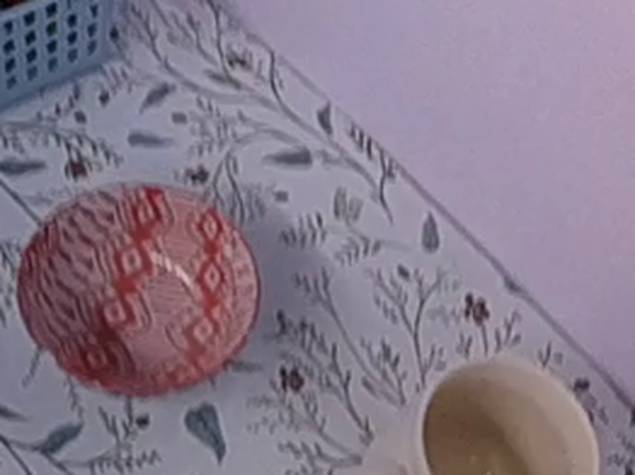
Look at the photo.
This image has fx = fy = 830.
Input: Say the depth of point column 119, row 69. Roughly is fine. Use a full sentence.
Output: Seen from the camera, point column 119, row 69 lies at a depth of 54 centimeters.
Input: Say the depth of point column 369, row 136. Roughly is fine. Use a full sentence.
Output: Seen from the camera, point column 369, row 136 lies at a depth of 55 centimeters.
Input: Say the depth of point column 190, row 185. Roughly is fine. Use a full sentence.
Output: Seen from the camera, point column 190, row 185 lies at a depth of 50 centimeters.
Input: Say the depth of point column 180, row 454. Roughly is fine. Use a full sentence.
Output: Seen from the camera, point column 180, row 454 lies at a depth of 40 centimeters.
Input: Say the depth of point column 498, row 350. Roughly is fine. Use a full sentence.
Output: Seen from the camera, point column 498, row 350 lies at a depth of 48 centimeters.
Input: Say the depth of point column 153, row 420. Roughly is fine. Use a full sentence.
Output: Seen from the camera, point column 153, row 420 lies at a depth of 41 centimeters.
